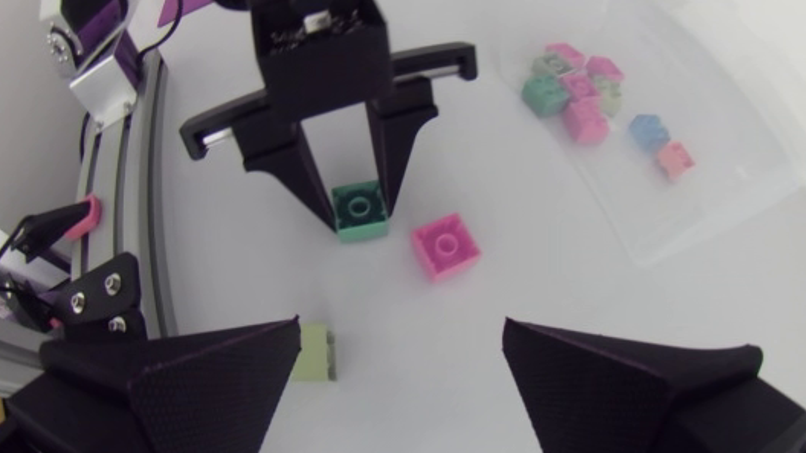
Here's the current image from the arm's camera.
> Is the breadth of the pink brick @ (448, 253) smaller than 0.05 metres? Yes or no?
Yes.
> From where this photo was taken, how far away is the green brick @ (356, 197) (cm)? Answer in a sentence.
From where the picture was taken, the green brick @ (356, 197) is about 22.2 centimetres away.
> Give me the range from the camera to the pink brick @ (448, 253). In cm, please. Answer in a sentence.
The range from the camera to the pink brick @ (448, 253) is 20.3 centimetres.
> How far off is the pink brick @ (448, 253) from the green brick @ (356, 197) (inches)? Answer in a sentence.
Going straight from the green brick @ (356, 197) to the pink brick @ (448, 253) covers 2.7 inches.
